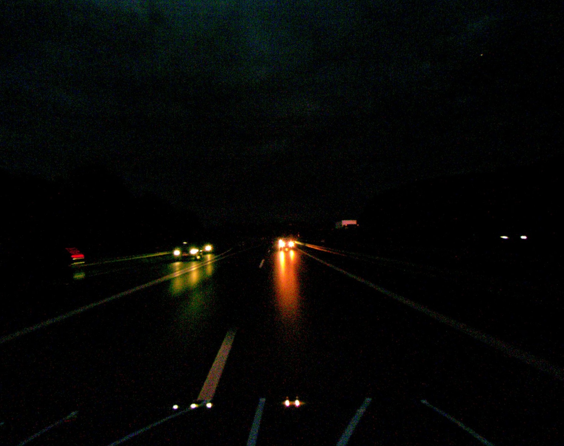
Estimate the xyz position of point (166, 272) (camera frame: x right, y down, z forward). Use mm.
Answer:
(-5970, 2573, 15812)

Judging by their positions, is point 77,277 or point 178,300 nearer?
point 178,300

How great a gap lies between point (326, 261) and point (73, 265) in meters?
14.1

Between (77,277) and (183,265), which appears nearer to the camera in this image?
(77,277)

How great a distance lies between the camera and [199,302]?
8.22m

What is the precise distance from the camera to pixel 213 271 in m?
16.1

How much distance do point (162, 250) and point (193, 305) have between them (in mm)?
31049

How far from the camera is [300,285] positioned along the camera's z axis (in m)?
10.7

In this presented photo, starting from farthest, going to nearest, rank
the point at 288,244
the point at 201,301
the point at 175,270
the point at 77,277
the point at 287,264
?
the point at 288,244 → the point at 287,264 → the point at 175,270 → the point at 77,277 → the point at 201,301

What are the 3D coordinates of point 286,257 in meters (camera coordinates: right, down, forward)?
(0.38, 2.74, 24.89)

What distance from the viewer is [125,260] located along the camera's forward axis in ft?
70.4

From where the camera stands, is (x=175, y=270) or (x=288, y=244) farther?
(x=288, y=244)

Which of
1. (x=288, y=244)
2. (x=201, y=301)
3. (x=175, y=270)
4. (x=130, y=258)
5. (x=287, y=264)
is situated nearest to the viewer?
(x=201, y=301)

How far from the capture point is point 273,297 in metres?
8.58

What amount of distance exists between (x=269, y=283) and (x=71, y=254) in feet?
22.2

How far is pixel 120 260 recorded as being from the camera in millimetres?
20796

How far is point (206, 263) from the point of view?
68.8 feet

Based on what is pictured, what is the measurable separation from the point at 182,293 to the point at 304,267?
320 inches

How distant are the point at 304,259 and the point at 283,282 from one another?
10678mm

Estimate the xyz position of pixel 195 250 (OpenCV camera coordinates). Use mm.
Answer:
(-7248, 2256, 25932)

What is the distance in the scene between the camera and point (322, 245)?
27.7 m

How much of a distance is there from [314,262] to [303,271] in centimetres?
484

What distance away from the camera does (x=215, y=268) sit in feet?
57.1
